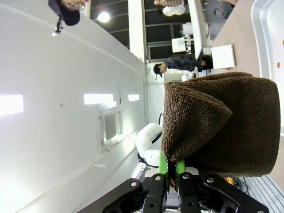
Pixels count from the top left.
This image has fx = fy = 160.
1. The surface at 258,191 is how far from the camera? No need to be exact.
About 57 cm
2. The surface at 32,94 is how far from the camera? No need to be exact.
About 153 cm
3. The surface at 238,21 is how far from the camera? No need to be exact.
About 49 cm
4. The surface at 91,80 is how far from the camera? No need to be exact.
About 275 cm
